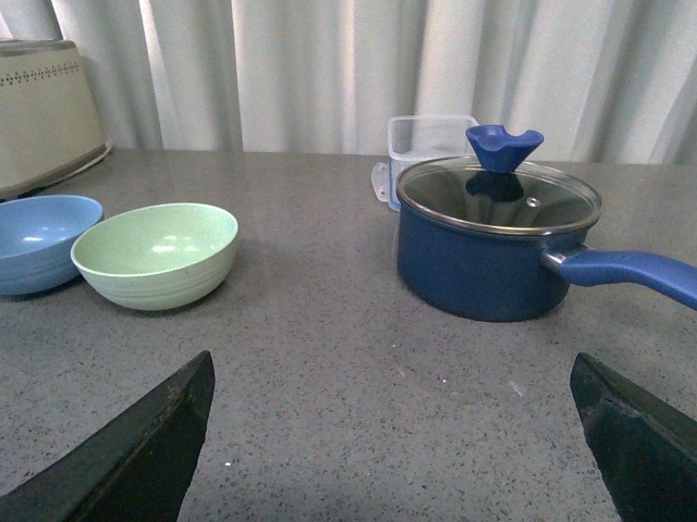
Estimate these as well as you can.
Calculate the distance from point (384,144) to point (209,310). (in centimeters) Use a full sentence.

The real-world distance between point (384,144) and point (209,310) is approximately 50.1cm.

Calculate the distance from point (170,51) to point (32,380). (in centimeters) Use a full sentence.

The real-world distance between point (170,51) and point (32,380) is approximately 59.1cm.

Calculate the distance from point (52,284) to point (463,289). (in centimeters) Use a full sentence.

The real-world distance between point (52,284) and point (463,289) is approximately 36.4cm.

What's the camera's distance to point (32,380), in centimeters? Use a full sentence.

From the viewpoint of this photo, point (32,380) is 30.9cm away.

